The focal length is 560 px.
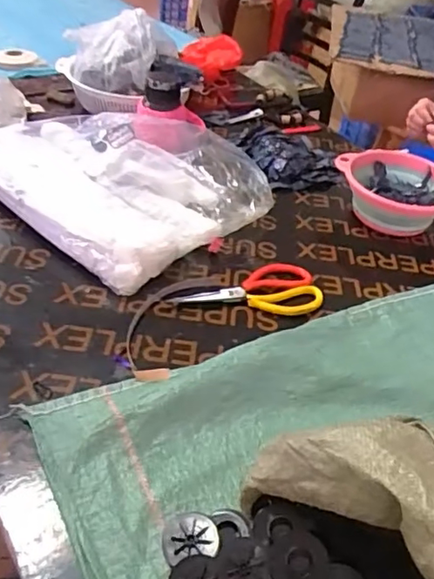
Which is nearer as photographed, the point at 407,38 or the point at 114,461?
the point at 114,461

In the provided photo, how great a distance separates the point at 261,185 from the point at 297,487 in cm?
57.0

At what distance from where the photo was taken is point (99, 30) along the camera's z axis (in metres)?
1.125

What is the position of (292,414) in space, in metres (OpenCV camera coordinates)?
(0.085, 0.142, 0.633)

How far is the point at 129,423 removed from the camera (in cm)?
58.5

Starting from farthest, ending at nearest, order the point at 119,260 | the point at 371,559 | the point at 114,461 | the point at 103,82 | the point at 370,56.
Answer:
the point at 370,56, the point at 103,82, the point at 119,260, the point at 114,461, the point at 371,559

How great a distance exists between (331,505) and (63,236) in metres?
0.503

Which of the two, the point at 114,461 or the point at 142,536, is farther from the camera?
the point at 114,461

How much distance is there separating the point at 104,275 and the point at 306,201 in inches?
16.52

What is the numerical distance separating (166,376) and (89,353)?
0.339 ft

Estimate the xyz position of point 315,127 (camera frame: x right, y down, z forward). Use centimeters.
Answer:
(21.2, -35.0, 122.0)

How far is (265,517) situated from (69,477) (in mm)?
190

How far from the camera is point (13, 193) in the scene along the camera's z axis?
827 millimetres

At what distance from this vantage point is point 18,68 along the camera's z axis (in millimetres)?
1282

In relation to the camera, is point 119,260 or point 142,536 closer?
point 142,536

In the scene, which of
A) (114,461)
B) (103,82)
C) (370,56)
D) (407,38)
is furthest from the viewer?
(407,38)

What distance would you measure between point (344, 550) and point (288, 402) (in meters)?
0.183

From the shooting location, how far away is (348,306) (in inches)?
30.83

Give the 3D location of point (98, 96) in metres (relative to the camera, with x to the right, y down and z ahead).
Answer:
(-0.225, -0.369, 1.088)

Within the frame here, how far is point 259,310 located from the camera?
76.1 cm

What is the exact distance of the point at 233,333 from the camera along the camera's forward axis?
72.3 cm

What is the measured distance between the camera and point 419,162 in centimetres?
99.3

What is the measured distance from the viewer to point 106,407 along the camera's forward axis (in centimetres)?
60.1
